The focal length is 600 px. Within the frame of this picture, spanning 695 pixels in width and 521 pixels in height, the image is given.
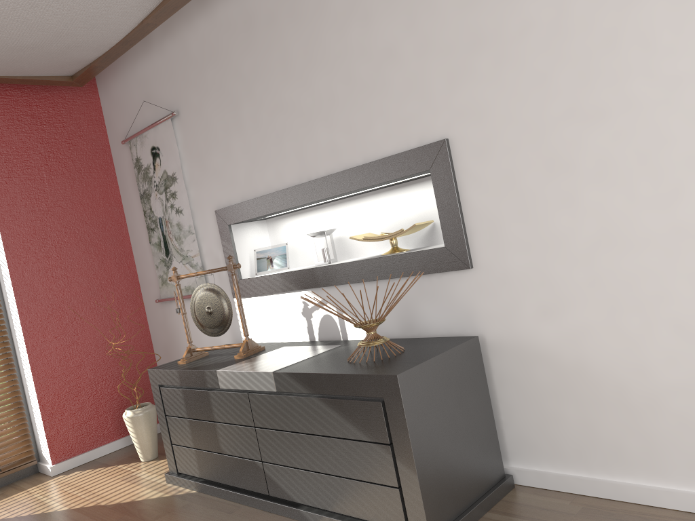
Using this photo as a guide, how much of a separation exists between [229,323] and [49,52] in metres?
1.73

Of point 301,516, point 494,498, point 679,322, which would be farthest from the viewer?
point 301,516

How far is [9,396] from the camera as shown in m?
3.71

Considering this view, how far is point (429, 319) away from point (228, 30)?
182 cm

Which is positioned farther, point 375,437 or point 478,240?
point 478,240

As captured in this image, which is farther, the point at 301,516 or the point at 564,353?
the point at 301,516

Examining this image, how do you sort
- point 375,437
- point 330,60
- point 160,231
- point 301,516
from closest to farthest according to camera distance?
point 375,437 < point 301,516 < point 330,60 < point 160,231

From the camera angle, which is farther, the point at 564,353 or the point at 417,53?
the point at 417,53

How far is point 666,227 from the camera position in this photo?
1843 millimetres

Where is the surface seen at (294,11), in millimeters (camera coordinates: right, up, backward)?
(-245, 1145, -2764)

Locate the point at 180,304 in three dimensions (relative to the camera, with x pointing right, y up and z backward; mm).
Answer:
(-862, -227, -3115)

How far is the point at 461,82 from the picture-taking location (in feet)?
7.34

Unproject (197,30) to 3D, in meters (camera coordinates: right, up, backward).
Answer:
(-0.82, 1.26, -3.28)

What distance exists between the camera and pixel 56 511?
10.0 ft

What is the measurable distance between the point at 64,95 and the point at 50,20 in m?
1.31

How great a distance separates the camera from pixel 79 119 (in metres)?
4.05

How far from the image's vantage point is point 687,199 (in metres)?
1.79

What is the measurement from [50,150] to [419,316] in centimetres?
276

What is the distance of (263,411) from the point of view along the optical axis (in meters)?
2.48

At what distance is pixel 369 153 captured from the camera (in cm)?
260

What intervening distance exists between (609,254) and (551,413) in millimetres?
638

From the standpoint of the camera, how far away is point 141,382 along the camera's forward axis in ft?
13.6

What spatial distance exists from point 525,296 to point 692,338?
552 millimetres
